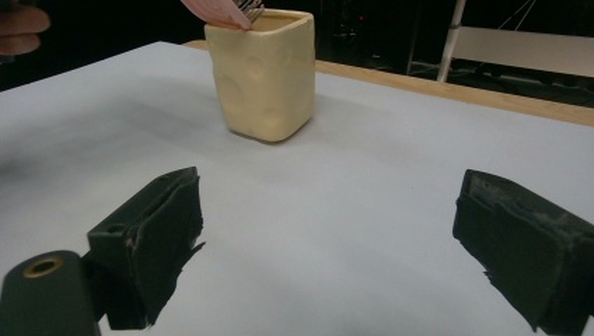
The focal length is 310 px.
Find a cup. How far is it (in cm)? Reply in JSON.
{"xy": [266, 77], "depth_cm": 26.4}
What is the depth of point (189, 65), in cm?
51.7
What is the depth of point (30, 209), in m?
0.256
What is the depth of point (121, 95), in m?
0.430
